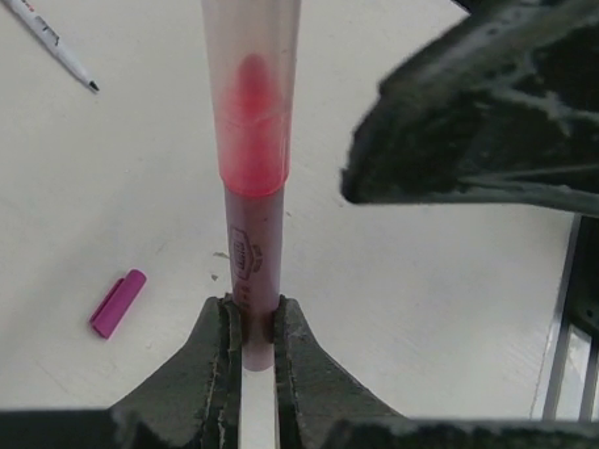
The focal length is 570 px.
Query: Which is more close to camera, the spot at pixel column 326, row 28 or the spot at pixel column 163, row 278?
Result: The spot at pixel column 163, row 278 is closer.
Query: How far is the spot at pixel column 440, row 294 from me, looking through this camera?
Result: 16.0 in.
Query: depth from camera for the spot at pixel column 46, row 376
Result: The depth is 11.1 in.
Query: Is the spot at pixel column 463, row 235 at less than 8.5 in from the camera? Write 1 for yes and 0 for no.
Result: 0
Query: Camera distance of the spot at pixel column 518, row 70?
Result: 2.5 in from the camera.
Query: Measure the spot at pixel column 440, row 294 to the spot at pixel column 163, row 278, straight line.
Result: Straight line: 7.7 in.
